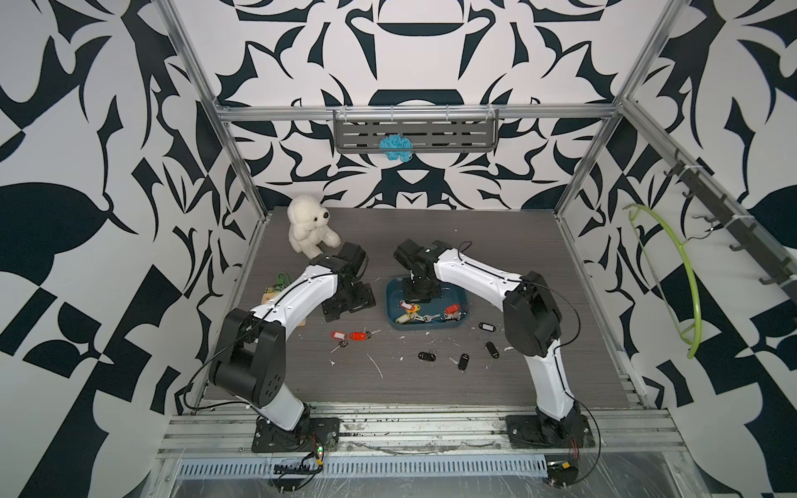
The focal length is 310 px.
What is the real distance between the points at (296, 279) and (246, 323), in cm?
12.5
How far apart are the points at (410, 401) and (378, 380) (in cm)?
10.0
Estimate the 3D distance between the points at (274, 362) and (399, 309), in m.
0.54
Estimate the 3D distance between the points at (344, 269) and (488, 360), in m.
0.51
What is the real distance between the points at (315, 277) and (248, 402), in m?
0.22
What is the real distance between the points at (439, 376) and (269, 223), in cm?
81.6
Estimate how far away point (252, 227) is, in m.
1.23
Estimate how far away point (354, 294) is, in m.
0.77
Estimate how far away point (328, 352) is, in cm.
88.1
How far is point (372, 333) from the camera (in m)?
0.91
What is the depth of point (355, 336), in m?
0.91
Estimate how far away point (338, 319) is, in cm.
85.7
